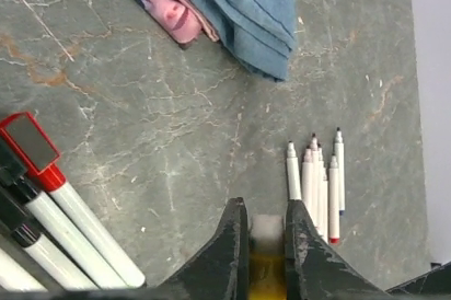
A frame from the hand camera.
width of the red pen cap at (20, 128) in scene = 1.2 cm
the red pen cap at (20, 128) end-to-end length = 3.4 cm
